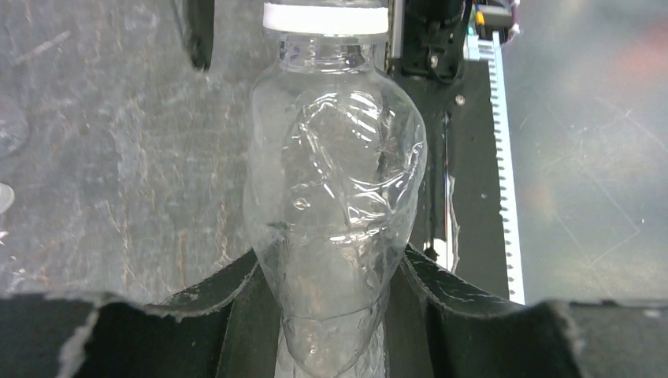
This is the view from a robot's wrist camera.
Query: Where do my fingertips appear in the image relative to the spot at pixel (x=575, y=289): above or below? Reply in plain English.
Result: The fingertips appear above the spot at pixel (x=575, y=289) in the image.
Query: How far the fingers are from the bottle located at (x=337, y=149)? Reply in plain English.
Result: The distance from the fingertips to the bottle located at (x=337, y=149) is 7.7 cm.
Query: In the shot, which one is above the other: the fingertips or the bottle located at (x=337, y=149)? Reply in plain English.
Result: The bottle located at (x=337, y=149) appears above the fingertips in the shot.
